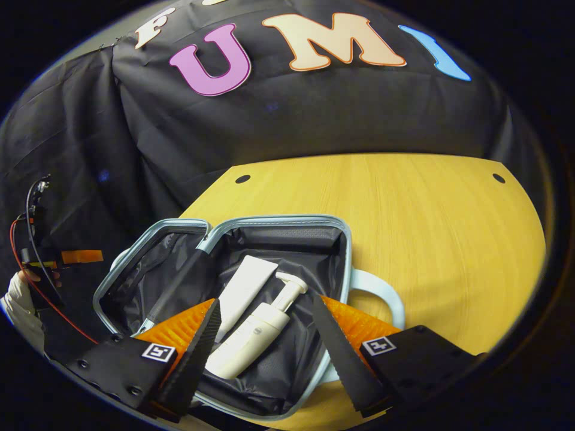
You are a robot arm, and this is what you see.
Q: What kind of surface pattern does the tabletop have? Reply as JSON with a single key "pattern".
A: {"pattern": "wood grain"}
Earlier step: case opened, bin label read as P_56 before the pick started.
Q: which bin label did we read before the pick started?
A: P_56
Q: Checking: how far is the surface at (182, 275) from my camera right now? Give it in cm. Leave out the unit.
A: 26.1
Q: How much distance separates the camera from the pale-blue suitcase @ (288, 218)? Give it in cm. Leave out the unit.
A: 32.1
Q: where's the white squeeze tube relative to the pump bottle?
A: It's right next to the pump bottle, on its left side, inside the open case.
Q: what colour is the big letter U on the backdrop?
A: purple
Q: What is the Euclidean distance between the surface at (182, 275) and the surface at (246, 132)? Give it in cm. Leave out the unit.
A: 57.9
